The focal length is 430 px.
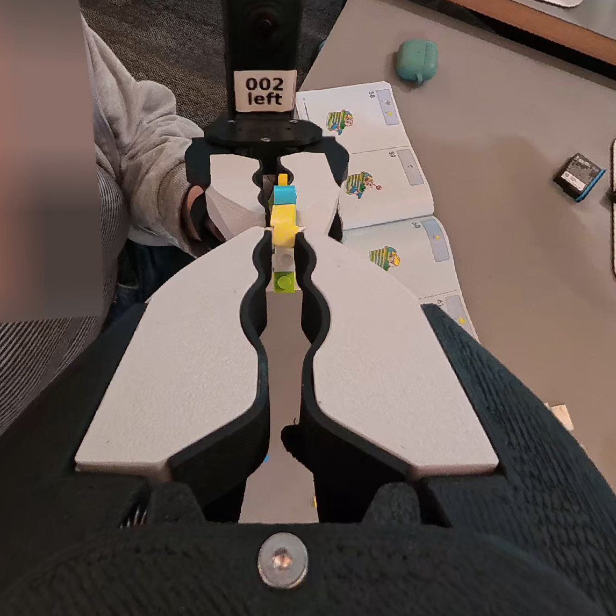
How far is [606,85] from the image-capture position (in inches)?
23.06

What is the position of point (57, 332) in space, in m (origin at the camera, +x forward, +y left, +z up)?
(0.354, 0.209, -0.018)

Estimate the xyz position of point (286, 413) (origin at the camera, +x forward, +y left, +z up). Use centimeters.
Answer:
(44.3, 2.3, -10.0)

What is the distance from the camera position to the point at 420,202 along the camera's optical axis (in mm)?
500

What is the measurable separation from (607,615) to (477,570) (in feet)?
0.049

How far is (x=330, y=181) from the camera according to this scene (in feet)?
0.680

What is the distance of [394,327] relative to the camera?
0.091 m

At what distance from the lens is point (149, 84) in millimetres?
402

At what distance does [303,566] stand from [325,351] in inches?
1.50

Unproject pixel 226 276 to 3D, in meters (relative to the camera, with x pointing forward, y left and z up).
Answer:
(0.103, 0.020, 0.008)

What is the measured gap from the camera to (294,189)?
0.150 m

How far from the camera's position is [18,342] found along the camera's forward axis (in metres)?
0.319

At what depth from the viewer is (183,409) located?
0.074 meters

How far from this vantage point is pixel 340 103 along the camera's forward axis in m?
0.529
